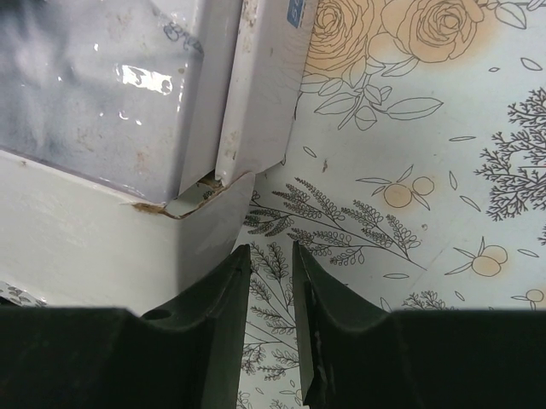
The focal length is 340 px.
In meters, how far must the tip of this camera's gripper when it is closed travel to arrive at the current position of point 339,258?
0.036

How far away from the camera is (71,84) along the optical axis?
8.3cm

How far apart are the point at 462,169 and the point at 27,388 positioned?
14.7 centimetres

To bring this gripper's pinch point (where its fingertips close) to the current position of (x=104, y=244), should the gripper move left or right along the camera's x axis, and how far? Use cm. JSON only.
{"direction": "left", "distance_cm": 4.6}

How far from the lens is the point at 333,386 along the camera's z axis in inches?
2.44

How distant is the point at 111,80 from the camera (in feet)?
0.263

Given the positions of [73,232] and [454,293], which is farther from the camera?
[454,293]

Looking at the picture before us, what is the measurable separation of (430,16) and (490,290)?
0.115m

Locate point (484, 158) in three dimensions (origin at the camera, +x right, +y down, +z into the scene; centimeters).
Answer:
(8.3, -1.9, 13.0)

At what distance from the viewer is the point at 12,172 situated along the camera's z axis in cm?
9.3

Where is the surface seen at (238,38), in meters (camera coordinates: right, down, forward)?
(-0.010, -0.046, 0.091)

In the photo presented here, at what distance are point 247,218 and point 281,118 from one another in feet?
0.191

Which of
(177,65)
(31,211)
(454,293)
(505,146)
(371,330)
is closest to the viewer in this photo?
(371,330)

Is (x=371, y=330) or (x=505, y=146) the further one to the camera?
(x=505, y=146)

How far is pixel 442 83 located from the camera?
5.02 inches

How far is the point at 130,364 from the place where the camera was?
1.47 inches

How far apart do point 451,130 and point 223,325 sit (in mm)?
114

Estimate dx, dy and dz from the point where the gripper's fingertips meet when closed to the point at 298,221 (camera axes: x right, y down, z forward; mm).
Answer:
(13, -13, 14)

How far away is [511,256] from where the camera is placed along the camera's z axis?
0.137m

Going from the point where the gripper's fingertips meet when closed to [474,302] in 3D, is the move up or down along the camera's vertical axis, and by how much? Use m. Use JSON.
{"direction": "down", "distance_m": 0.023}

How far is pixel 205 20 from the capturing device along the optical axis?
0.247 feet

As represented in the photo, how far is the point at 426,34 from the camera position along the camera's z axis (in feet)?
0.408

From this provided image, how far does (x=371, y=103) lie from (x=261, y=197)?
6.6 centimetres

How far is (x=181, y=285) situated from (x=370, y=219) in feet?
0.296

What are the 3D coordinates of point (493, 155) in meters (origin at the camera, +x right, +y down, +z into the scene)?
(0.086, -0.021, 0.129)

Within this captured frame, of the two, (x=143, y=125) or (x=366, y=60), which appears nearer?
(x=143, y=125)

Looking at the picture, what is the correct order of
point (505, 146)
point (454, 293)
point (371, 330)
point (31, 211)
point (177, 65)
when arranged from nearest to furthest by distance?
point (371, 330) < point (177, 65) < point (31, 211) < point (505, 146) < point (454, 293)
